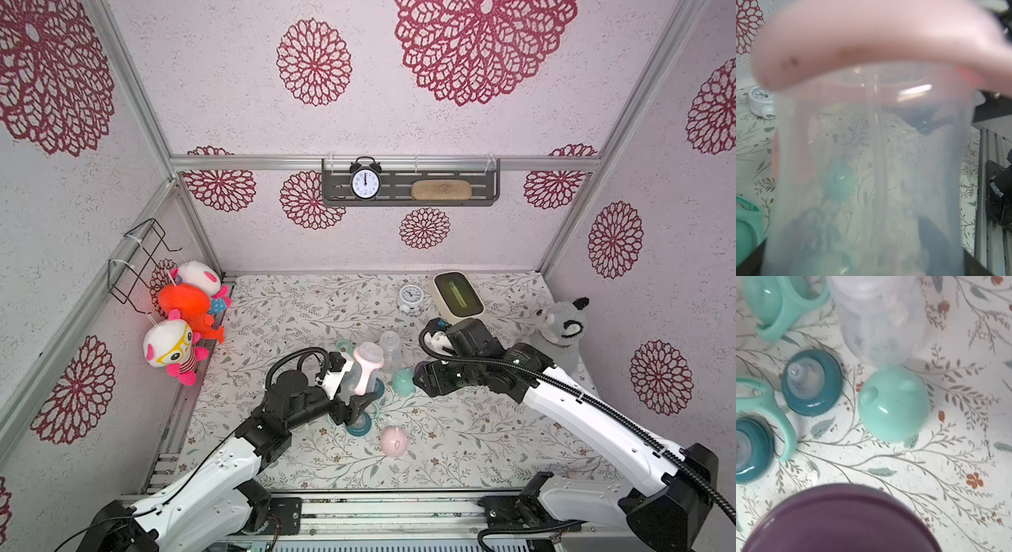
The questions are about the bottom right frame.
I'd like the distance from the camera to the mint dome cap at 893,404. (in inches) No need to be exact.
about 9 in
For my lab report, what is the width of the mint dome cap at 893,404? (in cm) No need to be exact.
about 6 cm
